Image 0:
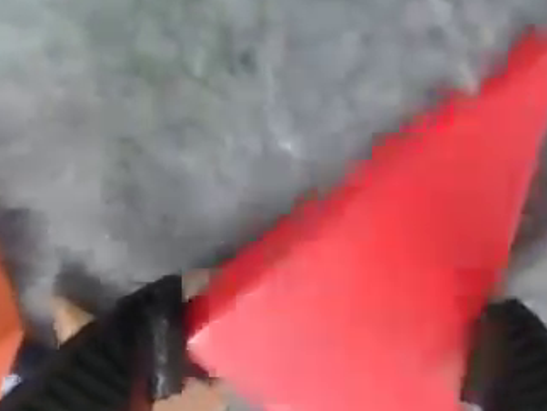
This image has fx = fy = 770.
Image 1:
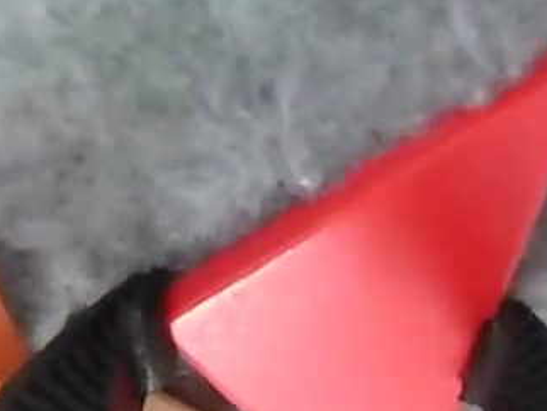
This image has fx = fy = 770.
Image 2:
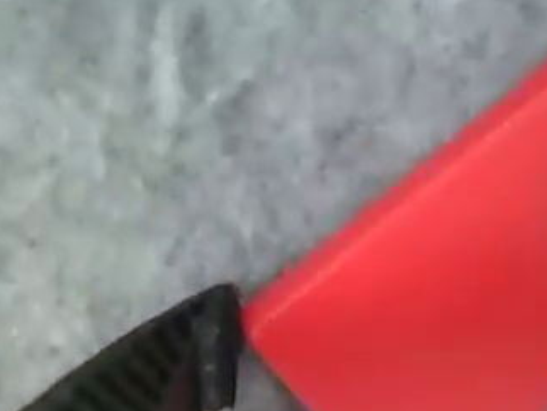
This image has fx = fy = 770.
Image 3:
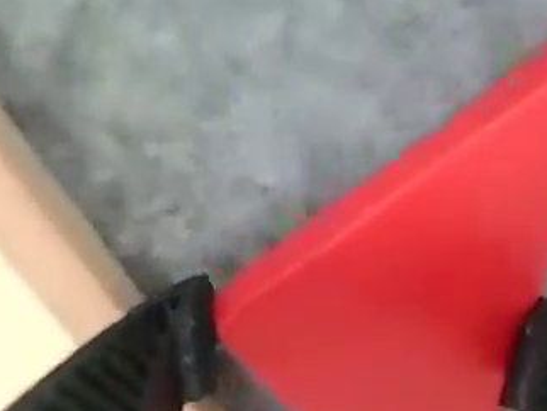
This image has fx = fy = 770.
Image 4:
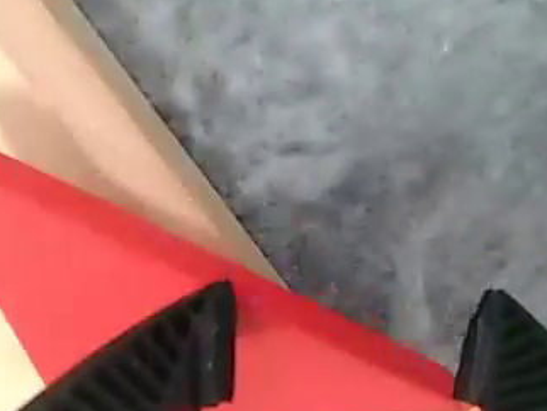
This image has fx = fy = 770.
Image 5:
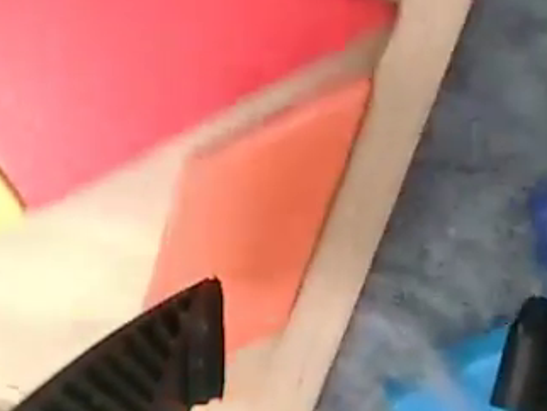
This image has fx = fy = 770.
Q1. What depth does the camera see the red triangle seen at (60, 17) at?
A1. Depth: 12.0cm.

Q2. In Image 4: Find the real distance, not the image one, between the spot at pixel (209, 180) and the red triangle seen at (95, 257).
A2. Somewhere around 2.2cm.

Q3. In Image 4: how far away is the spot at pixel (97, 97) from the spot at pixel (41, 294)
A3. 3.8cm or so.

